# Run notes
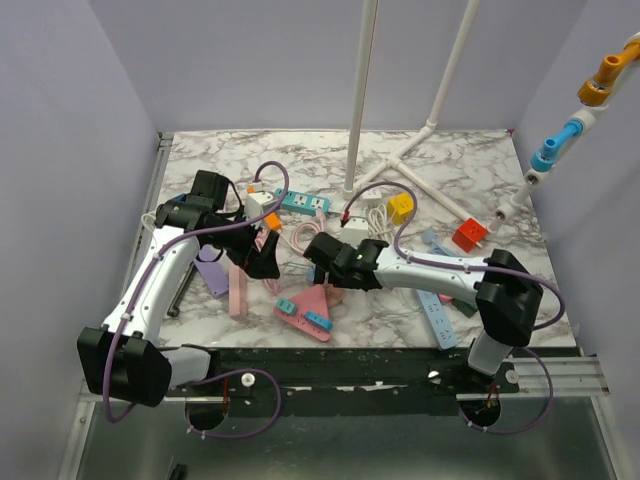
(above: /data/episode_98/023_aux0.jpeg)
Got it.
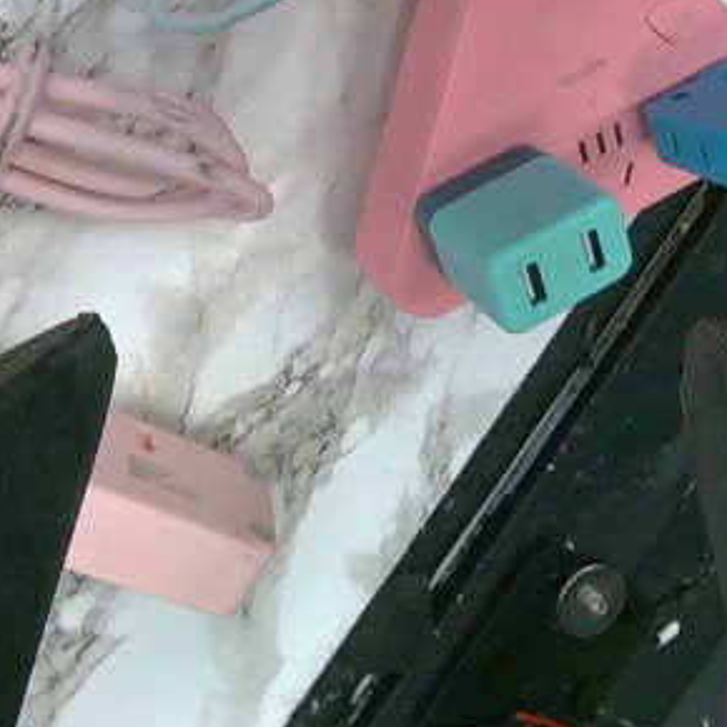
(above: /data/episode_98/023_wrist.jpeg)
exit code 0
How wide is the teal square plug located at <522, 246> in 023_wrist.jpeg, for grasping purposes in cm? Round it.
I'd put it at 5 centimeters.
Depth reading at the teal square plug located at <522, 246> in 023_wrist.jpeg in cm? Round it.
Around 24 centimeters.
